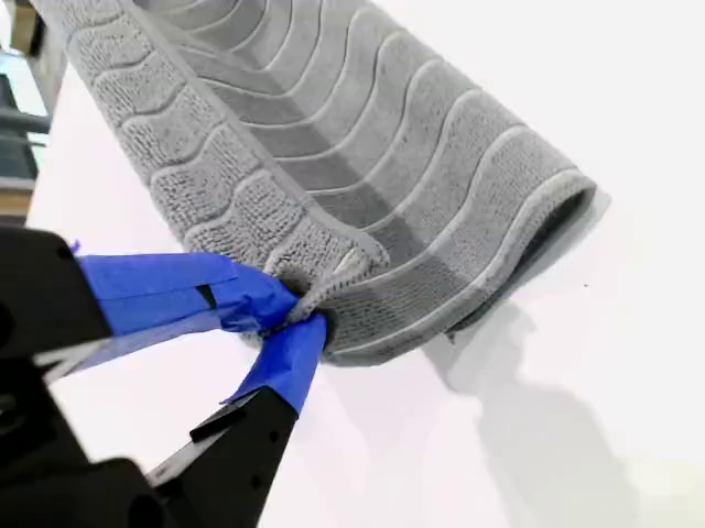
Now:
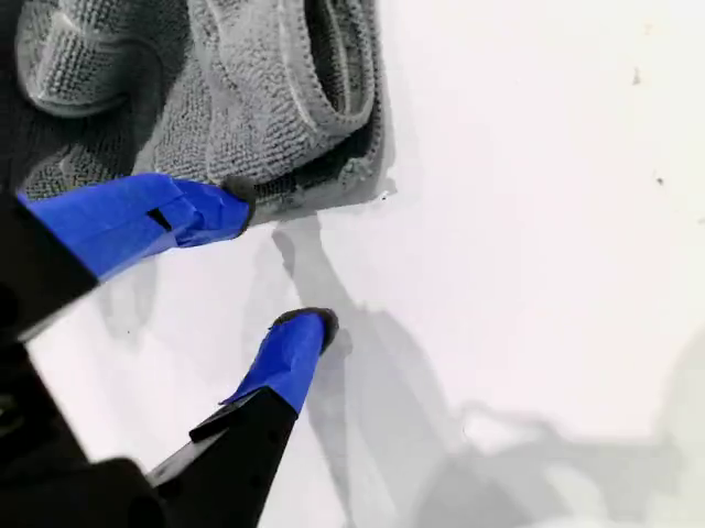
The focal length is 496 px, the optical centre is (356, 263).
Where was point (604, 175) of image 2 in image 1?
out of view
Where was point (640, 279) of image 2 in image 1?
out of view
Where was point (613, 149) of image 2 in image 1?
out of view
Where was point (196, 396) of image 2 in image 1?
[360, 435]
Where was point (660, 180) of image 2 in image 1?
out of view
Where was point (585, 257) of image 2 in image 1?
out of view
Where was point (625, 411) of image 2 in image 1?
out of view
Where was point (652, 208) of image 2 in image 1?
out of view
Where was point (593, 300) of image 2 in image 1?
out of view
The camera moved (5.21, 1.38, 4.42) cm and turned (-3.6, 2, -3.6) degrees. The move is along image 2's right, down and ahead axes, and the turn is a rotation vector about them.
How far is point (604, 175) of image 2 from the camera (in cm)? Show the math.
Match in image 1: out of view, so can't triangulate
Estimated depth: about 10.6 cm
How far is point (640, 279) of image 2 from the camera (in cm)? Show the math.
Match in image 1: out of view, so can't triangulate
Estimated depth: about 10.3 cm
